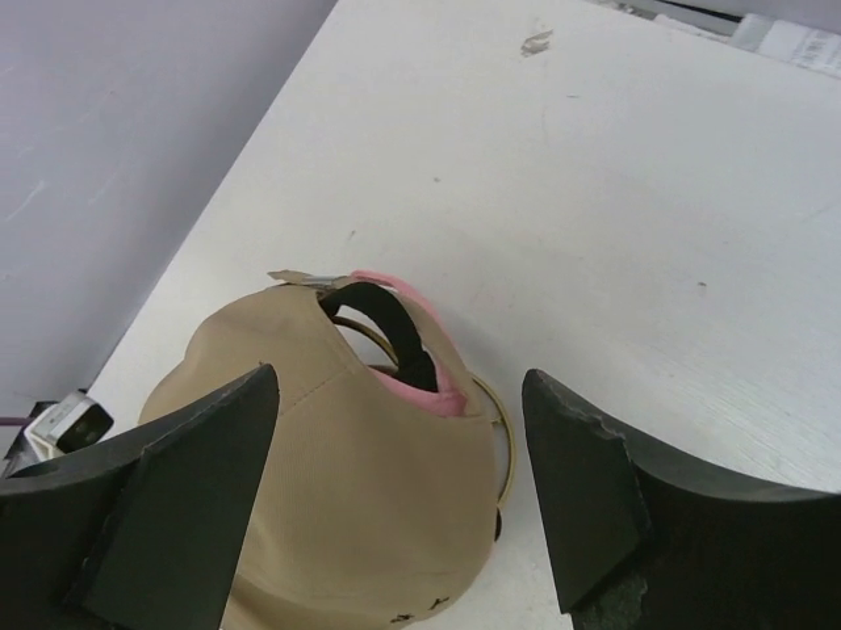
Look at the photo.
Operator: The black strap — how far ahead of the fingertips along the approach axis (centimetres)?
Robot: 8.5
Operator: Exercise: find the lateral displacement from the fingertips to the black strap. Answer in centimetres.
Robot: left 2.1
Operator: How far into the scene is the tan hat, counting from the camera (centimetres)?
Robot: 21.7
